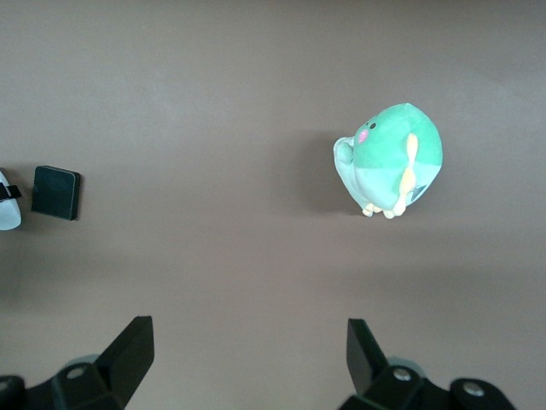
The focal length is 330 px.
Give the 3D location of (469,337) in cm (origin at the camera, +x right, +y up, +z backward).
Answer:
(34.2, -23.1, -57.5)

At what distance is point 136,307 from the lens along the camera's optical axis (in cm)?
60.5

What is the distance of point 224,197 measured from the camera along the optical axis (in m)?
0.57

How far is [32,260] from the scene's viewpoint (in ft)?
1.98

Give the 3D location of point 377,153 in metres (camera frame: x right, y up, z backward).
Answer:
(0.120, 0.062, -0.386)

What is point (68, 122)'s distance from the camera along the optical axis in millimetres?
564

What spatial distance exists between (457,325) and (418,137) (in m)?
0.39

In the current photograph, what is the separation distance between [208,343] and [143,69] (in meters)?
0.49

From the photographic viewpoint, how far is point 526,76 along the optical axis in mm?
513

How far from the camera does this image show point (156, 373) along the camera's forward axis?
0.62 meters

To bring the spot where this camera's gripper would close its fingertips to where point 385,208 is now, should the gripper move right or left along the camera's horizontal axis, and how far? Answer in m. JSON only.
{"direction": "right", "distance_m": 0.153}

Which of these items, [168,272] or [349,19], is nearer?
[349,19]

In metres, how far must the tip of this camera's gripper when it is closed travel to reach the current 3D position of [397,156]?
0.28

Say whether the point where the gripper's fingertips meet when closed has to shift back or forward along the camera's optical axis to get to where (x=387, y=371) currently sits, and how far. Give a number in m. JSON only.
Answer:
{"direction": "back", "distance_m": 0.056}

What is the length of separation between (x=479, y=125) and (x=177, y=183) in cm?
50.8

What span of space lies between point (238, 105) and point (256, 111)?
0.03 meters

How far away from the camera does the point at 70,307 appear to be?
2.011 ft

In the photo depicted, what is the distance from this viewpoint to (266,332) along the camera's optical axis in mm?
597

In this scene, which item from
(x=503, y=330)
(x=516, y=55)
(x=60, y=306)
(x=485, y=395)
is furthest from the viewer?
(x=60, y=306)

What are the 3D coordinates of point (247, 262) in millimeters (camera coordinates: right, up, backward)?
(-48, -99, -581)

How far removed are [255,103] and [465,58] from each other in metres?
0.34

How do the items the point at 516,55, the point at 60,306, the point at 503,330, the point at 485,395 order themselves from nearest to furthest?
the point at 485,395
the point at 516,55
the point at 503,330
the point at 60,306

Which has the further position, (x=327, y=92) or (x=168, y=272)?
(x=168, y=272)

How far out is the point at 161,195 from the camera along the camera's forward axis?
573 millimetres

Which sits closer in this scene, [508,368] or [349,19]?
[349,19]

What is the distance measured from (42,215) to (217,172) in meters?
0.33

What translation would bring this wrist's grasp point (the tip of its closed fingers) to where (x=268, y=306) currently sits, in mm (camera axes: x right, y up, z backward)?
(-1, -119, -426)
